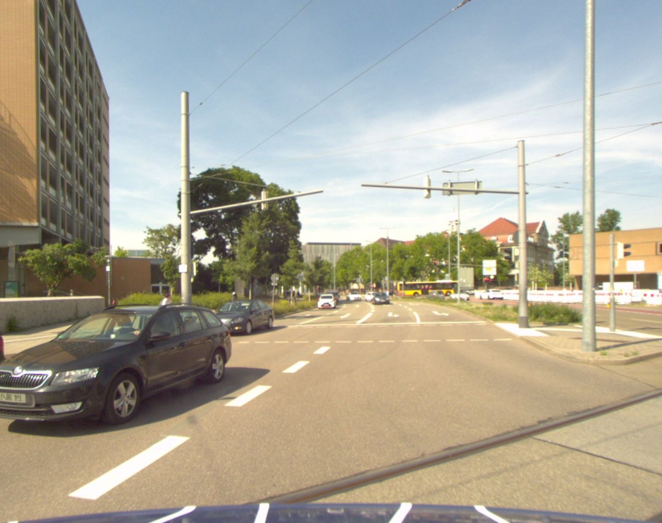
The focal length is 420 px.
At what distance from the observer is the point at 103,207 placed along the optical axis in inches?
2594

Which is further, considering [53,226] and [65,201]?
[65,201]

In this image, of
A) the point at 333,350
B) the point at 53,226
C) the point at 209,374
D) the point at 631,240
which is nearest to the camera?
the point at 209,374

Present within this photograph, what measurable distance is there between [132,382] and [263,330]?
1479cm

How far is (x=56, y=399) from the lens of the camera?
13.3ft

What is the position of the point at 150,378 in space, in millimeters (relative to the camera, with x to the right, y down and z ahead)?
(-2450, 1564, 5213)

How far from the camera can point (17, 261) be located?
35.7 metres

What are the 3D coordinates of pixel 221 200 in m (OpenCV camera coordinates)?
(-15.56, -8.43, 57.21)

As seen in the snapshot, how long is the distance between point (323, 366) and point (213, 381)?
13.4 ft

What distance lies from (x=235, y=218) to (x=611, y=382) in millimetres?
57070

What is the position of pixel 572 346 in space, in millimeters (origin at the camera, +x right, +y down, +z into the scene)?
(6885, 2555, 13454)

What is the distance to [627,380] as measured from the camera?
8.95m

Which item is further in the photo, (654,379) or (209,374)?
(654,379)

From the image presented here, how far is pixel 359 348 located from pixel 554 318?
451 inches

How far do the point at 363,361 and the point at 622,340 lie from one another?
1056cm

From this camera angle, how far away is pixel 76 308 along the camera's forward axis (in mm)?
22361

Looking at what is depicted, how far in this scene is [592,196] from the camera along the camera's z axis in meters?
10.4

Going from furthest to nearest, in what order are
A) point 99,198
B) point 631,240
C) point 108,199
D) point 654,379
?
1. point 108,199
2. point 99,198
3. point 631,240
4. point 654,379

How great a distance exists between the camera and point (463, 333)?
1862 centimetres

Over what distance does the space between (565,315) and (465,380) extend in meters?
13.8

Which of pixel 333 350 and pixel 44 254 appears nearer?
pixel 333 350

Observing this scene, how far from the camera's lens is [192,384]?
632 cm

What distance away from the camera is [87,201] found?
5323 centimetres
